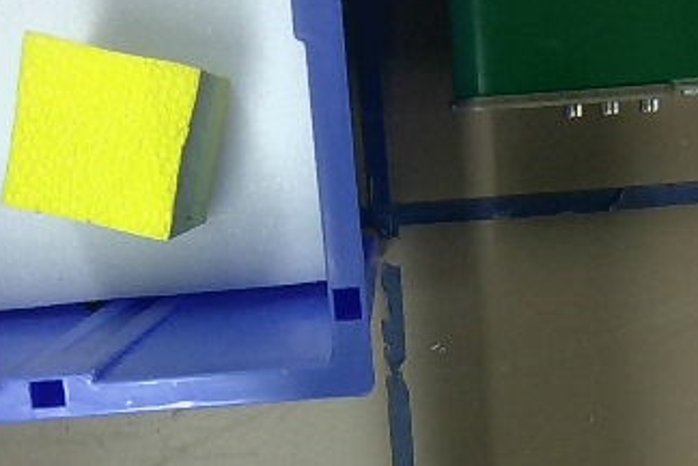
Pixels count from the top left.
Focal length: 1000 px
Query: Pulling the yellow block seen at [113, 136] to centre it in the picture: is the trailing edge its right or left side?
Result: left
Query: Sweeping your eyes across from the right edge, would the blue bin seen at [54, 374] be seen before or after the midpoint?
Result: after
